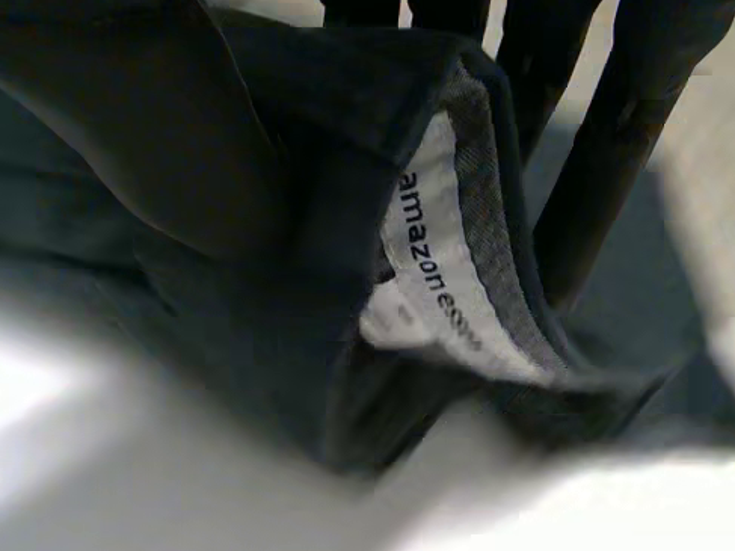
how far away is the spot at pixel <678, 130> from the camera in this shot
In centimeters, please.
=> 59.5 cm
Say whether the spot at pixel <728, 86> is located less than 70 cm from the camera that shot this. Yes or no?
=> yes
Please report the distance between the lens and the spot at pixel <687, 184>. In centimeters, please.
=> 60.2 cm
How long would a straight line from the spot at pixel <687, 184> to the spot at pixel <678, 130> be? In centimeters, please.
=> 5.5 cm
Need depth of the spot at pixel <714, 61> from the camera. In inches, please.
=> 22.3 in
